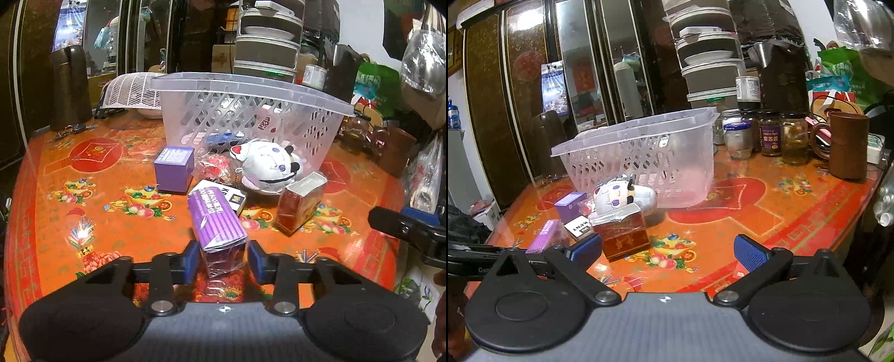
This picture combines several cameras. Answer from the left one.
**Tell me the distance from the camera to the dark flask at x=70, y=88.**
around 406 millimeters

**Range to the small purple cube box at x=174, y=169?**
around 230 millimeters

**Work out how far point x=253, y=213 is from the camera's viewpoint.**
around 235 millimeters

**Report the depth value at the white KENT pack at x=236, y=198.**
around 221 millimeters

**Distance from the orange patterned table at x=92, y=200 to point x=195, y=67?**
around 1329 millimeters

